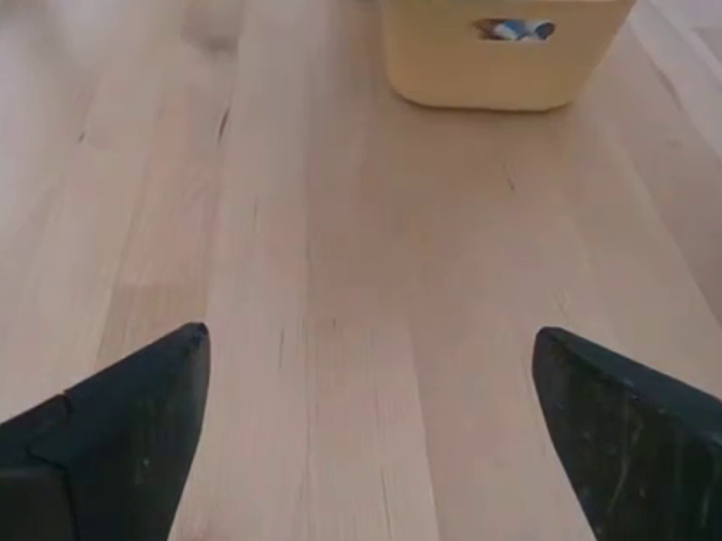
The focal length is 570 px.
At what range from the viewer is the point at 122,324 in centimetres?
25.4

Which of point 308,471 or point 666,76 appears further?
point 666,76

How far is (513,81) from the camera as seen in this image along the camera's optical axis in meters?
0.337

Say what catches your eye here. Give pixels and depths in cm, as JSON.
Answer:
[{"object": "tray", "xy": [506, 30], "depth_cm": 31.2}]

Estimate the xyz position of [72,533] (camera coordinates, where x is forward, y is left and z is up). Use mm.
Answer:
(59, 31, -28)

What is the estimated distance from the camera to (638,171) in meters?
0.328

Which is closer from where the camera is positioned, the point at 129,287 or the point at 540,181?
the point at 129,287

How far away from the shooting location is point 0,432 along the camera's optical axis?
0.207ft

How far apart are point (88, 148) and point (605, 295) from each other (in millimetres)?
294

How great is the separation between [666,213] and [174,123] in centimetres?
28.3

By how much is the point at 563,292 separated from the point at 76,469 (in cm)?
24.9

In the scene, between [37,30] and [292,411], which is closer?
[292,411]

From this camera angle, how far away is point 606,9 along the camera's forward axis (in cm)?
30.0

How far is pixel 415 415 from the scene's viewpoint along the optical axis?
23.3 cm

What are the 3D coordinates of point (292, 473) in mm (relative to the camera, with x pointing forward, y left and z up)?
(216, 26, -77)

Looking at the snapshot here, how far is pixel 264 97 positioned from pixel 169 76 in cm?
7.1

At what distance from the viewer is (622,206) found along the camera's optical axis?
310 millimetres

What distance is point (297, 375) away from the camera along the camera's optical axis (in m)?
0.242
